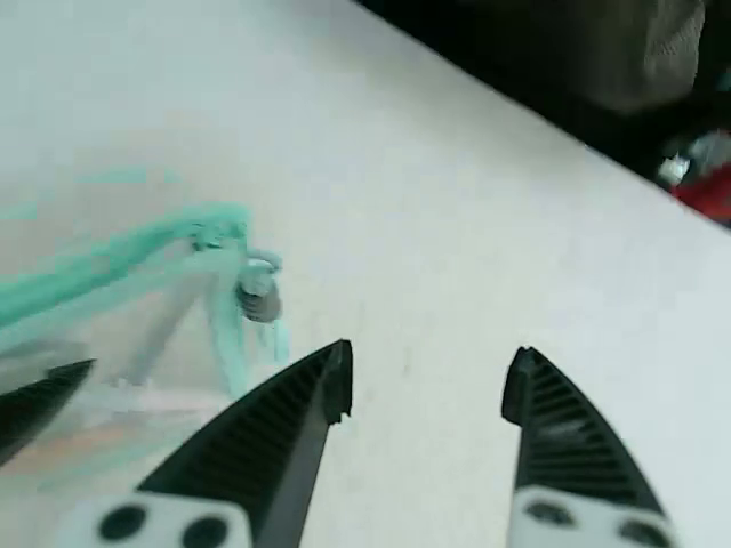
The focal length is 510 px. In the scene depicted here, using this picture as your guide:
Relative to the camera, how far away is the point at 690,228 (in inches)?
17.74

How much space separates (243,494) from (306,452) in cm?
2.5

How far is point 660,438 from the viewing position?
1.230 ft

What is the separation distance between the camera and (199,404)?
0.33m

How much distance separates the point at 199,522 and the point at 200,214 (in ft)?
1.06

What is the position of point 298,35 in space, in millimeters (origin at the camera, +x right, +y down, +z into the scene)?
(-68, -209, 452)

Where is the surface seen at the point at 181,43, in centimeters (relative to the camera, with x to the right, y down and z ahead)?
(-16.0, -18.9, 42.4)

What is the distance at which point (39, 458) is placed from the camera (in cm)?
29.7

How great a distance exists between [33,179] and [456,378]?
1.061 feet

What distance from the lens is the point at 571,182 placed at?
446 millimetres

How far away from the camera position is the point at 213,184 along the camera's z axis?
38.2 cm

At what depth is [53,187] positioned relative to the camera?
356 mm

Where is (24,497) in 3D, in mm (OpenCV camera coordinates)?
(-199, 126, 289)

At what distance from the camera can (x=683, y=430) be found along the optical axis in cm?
38.1

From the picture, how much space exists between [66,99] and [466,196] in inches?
12.33

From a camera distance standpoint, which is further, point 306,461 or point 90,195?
point 90,195

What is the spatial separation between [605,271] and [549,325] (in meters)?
0.07

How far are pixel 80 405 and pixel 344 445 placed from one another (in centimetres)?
16.2

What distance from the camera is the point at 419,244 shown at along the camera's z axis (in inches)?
15.57

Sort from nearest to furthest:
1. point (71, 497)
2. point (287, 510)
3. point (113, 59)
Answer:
1. point (287, 510)
2. point (71, 497)
3. point (113, 59)

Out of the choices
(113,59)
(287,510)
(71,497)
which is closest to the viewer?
(287,510)

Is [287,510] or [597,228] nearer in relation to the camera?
[287,510]

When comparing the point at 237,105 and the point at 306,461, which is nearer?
the point at 306,461
